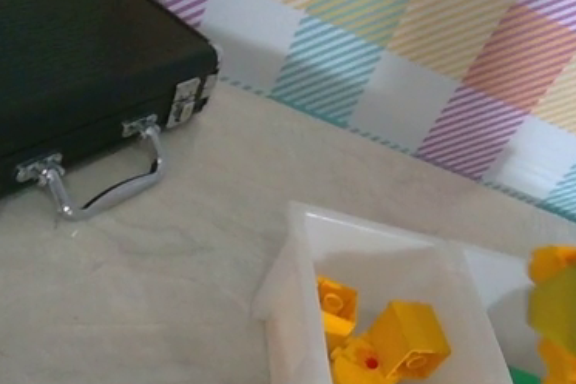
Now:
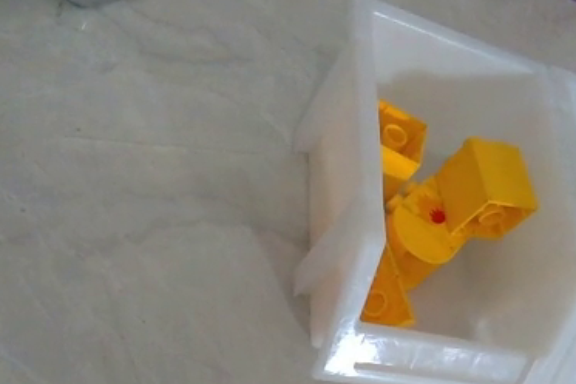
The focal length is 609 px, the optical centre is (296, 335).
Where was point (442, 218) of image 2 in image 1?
[375, 364]
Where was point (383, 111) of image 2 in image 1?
[322, 285]
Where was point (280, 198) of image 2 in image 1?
[244, 359]
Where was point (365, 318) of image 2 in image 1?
out of view
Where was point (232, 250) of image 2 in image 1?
out of view
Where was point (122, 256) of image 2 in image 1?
out of view
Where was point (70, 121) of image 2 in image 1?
[68, 311]
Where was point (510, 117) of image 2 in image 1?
[422, 280]
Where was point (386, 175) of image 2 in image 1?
[329, 334]
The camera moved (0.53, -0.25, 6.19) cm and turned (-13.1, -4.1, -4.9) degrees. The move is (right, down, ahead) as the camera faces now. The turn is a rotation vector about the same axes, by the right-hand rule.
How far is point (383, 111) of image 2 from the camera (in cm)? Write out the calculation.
Match in image 1: (322, 285)
Lens distortion: small
Without the rotation = (322, 285) rotated by (13.1, 4.1, 4.9) degrees = (379, 143)
Parallax in y = 143 - 111 = 32 px
Pixels from centre = 143 - 335 = -192 px
Depth = (focal length * move down - pixels from centre * move ahead) / parallax = (609 * (-0.25) - (-192) * 6.19) / 32 = (-152.25 - (-1188.48)) / 32 = 1036.23 / 32 = 32.4 cm
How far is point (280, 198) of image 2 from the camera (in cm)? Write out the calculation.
Match in image 1: (244, 359)
Lens distortion: small
Without the rotation = (244, 359) rotated by (13.1, 4.1, 4.9) degrees = (291, 216)
Parallax in y = 216 - 198 = 18 px
Pixels from centre = 216 - 335 = -119 px
Depth = (focal length * move down - pixels from centre * move ahead) / parallax = (609 * (-0.25) - (-119) * 6.19) / 18 = (-152.25 - (-736.61)) / 18 = 584.36 / 18 = 32.5 cm
